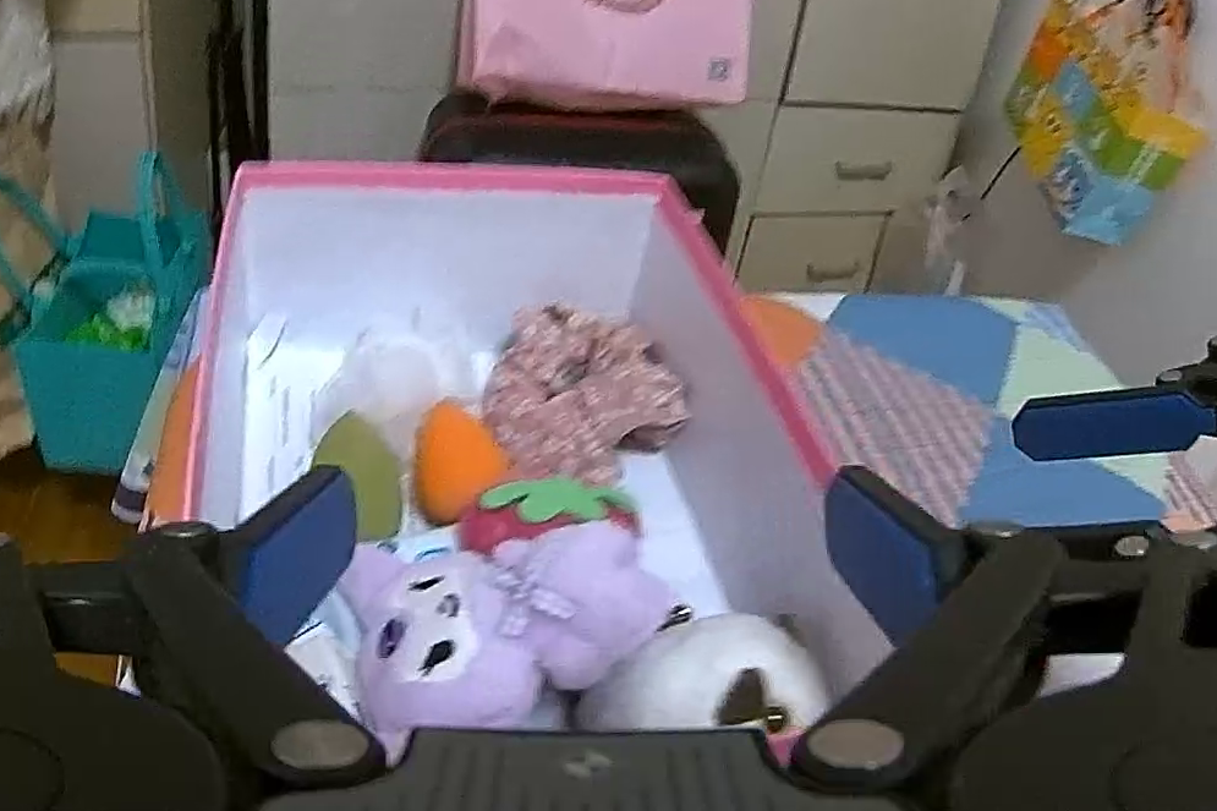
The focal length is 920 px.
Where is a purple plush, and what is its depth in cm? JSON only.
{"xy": [581, 596], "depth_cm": 26.1}
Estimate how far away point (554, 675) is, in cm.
25.2
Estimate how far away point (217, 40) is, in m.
1.229
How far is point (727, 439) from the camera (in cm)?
35.8
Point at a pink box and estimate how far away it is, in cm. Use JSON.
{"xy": [329, 255], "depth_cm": 41.4}
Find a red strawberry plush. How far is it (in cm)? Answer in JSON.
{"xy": [526, 508], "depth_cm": 31.0}
